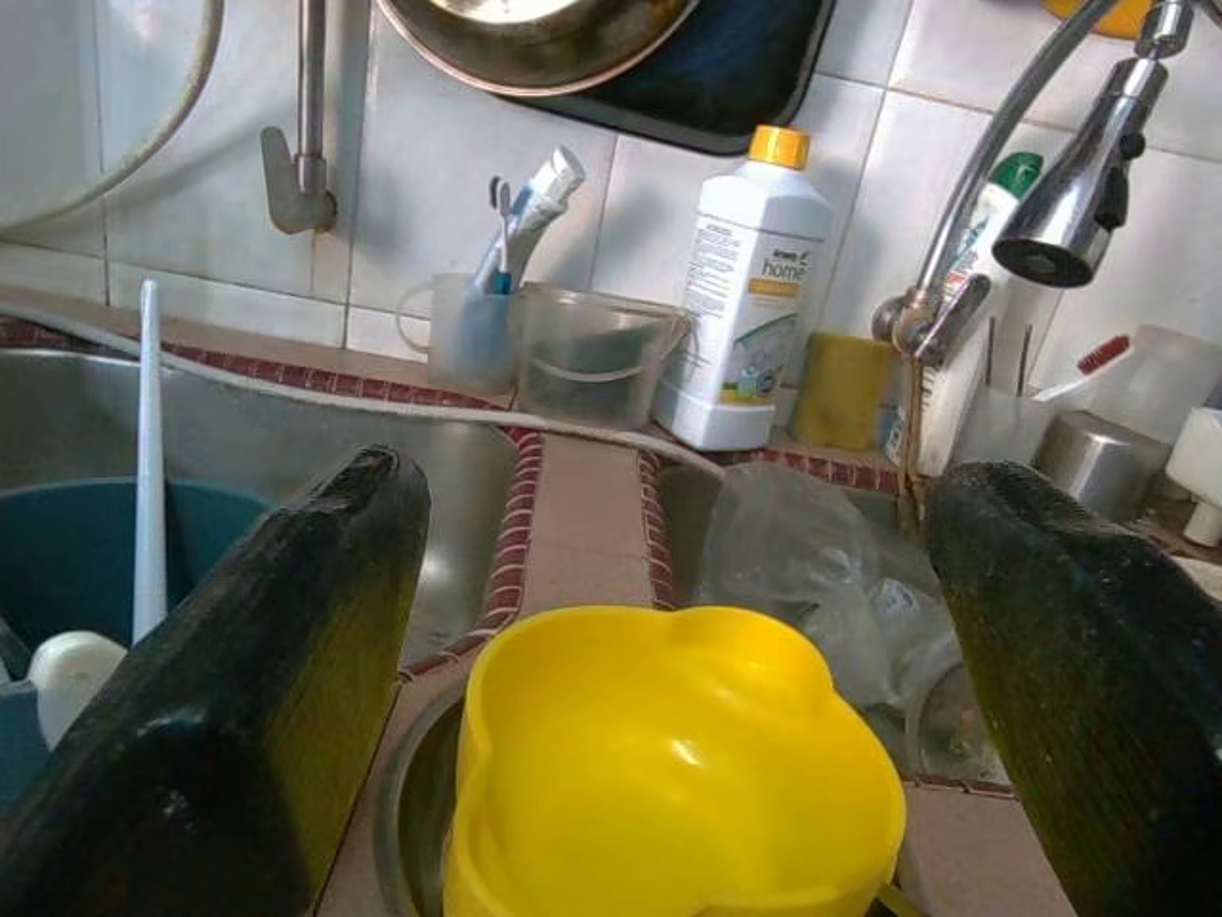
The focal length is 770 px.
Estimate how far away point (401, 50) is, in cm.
56.4
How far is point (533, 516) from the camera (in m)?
0.428
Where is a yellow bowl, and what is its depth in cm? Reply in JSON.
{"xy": [663, 763], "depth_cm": 23.2}
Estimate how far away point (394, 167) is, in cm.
59.3
